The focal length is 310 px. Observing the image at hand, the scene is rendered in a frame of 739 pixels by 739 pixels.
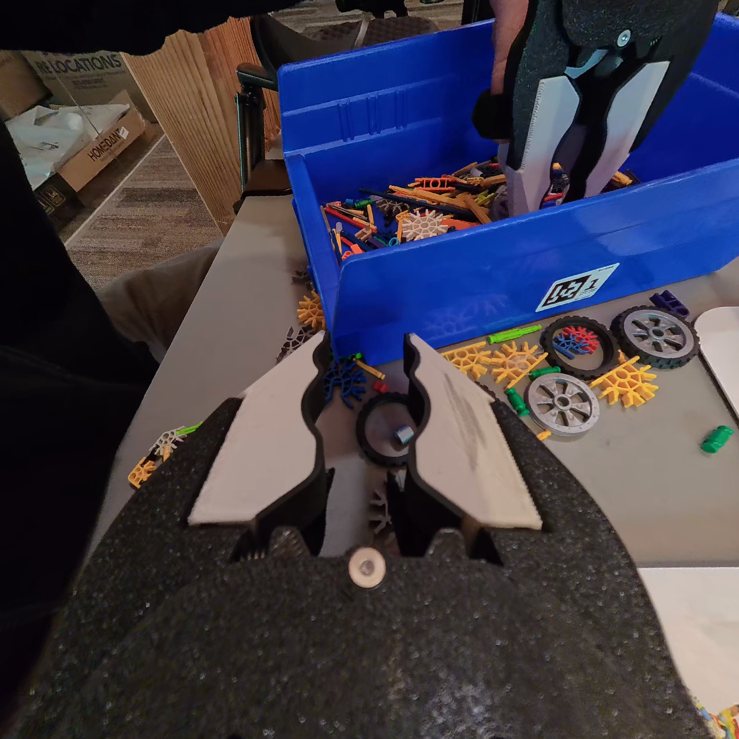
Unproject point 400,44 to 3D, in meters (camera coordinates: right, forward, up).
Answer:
(0.023, 0.223, 0.234)

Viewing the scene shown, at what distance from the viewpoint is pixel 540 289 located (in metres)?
0.18

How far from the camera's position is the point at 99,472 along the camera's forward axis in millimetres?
186

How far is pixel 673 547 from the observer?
148 millimetres

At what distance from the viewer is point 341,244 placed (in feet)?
0.89

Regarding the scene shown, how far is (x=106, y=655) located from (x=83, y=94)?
123.64 inches

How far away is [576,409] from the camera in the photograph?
181 mm

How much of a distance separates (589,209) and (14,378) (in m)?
0.28

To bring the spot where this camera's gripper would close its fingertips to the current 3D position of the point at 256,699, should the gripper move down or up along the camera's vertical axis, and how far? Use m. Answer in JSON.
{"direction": "down", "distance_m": 0.056}

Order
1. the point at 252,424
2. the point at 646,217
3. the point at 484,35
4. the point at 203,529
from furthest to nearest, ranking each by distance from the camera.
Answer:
the point at 484,35, the point at 646,217, the point at 252,424, the point at 203,529

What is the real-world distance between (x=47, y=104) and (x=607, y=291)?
11.113ft

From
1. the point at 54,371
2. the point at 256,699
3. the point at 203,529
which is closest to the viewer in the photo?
the point at 256,699

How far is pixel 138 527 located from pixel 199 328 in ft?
0.69

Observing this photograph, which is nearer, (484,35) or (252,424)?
(252,424)

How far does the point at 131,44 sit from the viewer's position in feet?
0.80

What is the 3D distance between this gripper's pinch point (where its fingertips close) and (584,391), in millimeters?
133

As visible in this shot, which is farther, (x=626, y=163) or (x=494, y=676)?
(x=626, y=163)

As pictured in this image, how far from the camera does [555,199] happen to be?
0.26 metres

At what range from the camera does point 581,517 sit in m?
0.06

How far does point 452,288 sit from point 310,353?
81 mm

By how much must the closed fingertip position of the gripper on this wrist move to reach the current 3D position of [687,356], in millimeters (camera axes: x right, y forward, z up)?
(192, 35, -7)

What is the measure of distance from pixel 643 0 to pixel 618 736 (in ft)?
0.81

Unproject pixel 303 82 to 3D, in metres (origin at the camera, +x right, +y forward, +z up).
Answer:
(-0.048, 0.226, 0.209)

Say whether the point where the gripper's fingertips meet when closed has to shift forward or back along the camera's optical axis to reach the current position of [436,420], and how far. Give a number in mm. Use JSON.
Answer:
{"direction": "back", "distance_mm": 66}

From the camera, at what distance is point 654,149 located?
24.5cm

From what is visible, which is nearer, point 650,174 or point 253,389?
point 253,389

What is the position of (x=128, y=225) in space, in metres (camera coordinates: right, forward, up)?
(-1.229, 1.582, 0.736)
